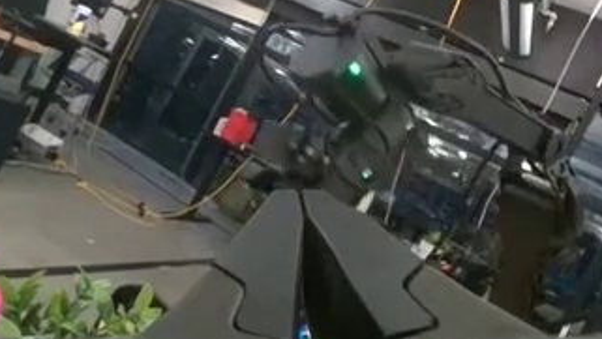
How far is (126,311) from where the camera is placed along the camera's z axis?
458 mm

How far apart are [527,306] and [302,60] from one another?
427 mm

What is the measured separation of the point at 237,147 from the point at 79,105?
150.2 centimetres

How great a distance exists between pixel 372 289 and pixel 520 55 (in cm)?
461.6

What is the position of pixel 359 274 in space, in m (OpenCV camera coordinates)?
(0.007, 0.012, 0.075)

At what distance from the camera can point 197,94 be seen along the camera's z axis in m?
5.033

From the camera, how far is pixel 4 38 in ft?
10.749

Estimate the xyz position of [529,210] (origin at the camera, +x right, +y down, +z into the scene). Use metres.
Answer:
(0.257, 0.045, 0.720)

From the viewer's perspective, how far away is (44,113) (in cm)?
456.2

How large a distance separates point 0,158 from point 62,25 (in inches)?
41.65

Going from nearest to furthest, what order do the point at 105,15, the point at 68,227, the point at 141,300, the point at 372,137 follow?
1. the point at 141,300
2. the point at 372,137
3. the point at 68,227
4. the point at 105,15

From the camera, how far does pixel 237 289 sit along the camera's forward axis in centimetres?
7.0

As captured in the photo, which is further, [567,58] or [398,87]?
[567,58]

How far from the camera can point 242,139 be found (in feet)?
15.453

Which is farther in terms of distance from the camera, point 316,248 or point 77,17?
point 77,17

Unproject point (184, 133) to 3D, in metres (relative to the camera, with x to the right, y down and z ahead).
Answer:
(-0.984, -0.302, 5.043)

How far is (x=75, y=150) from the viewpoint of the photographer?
4881 millimetres

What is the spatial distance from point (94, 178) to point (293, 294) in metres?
4.717

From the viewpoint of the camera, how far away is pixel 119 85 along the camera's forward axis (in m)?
5.215

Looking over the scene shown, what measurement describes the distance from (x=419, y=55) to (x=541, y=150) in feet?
0.705

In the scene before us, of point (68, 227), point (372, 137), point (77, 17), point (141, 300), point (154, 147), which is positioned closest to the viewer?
point (141, 300)

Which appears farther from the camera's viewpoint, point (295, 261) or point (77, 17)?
point (77, 17)

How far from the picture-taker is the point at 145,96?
5.155m
